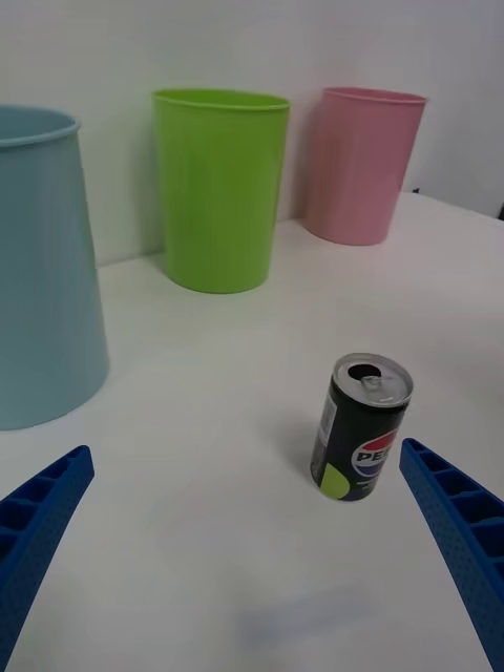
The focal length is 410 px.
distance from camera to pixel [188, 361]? 17.1 inches
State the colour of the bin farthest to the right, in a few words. Pink
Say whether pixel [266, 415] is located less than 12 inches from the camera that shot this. no
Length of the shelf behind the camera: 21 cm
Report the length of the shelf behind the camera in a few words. 21 cm
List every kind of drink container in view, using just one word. Can
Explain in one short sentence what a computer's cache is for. A cache keeps frequently used data close at hand so it can be accessed faster.
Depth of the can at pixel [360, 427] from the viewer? 10.4 inches
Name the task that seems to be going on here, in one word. Sorting
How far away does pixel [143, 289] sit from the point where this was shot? 21.6 inches
